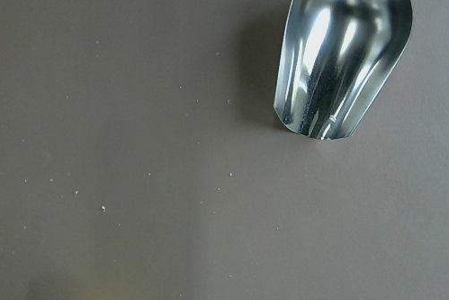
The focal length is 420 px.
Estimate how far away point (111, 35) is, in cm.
36.7
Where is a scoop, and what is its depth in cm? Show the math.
Location: (349, 22)
Edges: (290, 8), (410, 32)
Span in the image = √((410 - 290)² + (32 - 8)²) = 122 px
True span ≈ 9.8 cm
Distance = focal length × true span / span in the image = 420 × 9.8 / 122 = 33.7 cm
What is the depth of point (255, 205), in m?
0.363
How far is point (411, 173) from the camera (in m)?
0.367
